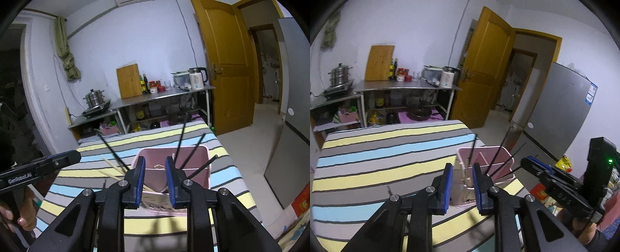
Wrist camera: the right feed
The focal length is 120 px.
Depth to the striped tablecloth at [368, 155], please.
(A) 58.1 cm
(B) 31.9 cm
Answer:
B
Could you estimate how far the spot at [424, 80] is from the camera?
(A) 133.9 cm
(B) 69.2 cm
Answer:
A
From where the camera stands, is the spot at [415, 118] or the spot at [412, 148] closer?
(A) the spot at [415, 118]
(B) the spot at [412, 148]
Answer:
B
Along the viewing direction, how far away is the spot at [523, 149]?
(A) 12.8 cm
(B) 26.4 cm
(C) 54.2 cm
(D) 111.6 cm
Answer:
D
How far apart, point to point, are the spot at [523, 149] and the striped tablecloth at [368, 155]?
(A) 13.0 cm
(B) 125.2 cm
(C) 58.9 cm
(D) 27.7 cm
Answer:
B
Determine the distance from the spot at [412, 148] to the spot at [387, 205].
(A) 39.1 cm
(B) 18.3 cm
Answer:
A
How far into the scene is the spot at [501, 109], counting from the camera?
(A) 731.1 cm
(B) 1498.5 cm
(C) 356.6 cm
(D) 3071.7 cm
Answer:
C
